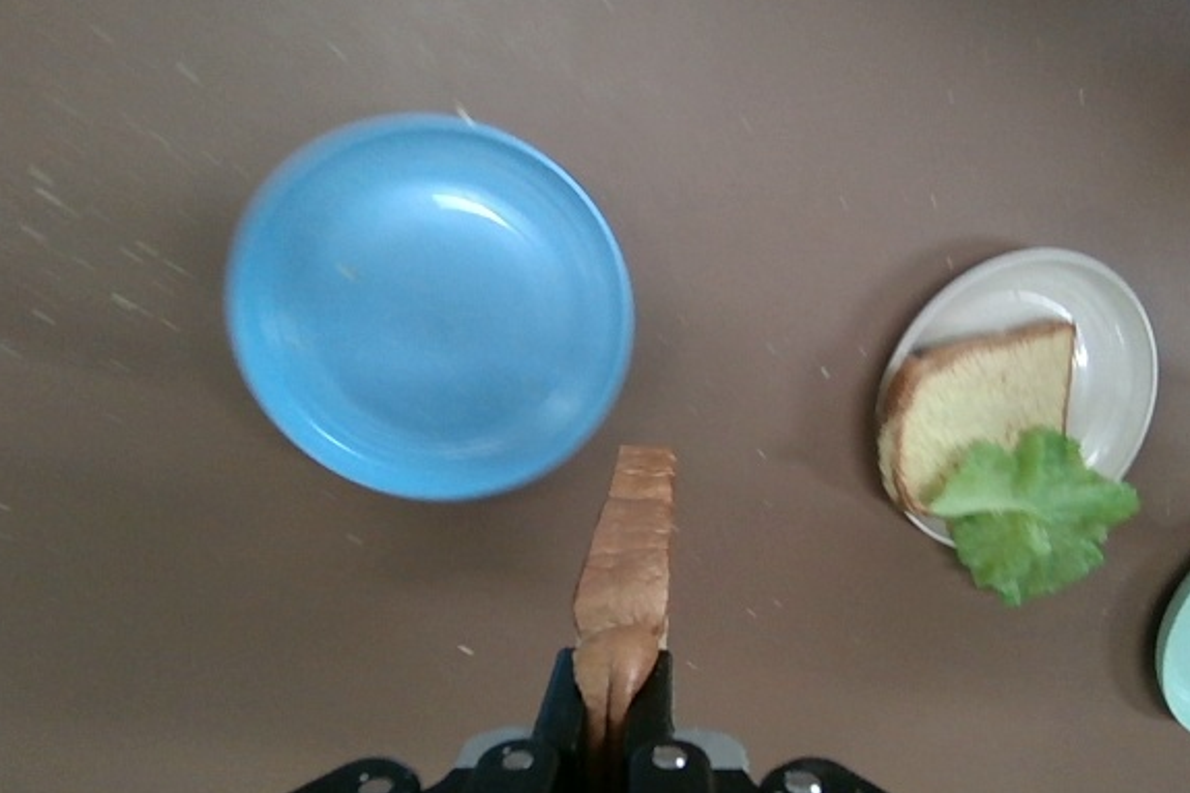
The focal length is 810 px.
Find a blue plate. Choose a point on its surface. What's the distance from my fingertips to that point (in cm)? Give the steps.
Where the fingertips would meet: at (612, 695), depth ≈ 16.4 cm
Blue plate: at (429, 301), depth ≈ 42.6 cm
Ahead = object depth − fingertip depth = 42.6 − 16.4 = 26.2 cm
Right of the fingertips ≈ -11.4 cm
Down from the fingertips ≈ -11.0 cm
Distance = √(ahead² + right² + down²) = √(26.2² + (-11.4)² + (-11.0)²) = 30.6 cm
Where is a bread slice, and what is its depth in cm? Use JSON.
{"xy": [957, 394], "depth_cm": 47.9}
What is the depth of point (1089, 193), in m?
0.503
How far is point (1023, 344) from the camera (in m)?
0.494
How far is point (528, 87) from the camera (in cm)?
41.3
